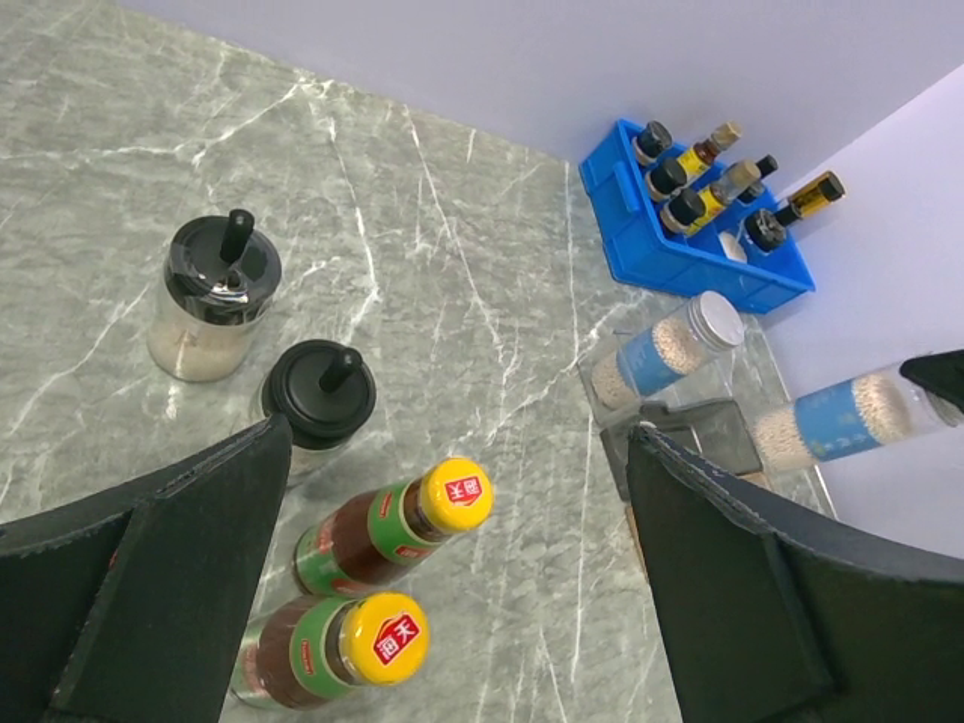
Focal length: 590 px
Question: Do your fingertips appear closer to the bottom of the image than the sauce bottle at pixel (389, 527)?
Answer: no

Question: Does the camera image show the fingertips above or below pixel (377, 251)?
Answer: below

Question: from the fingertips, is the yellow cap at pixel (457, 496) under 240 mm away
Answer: yes

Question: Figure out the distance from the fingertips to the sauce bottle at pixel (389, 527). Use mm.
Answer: 156

